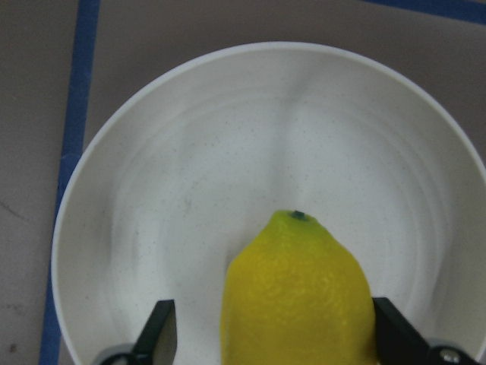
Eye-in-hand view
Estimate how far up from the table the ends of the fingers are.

2.2 centimetres.

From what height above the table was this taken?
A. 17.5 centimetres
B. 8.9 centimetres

A

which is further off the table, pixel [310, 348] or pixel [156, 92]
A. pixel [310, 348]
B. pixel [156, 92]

A

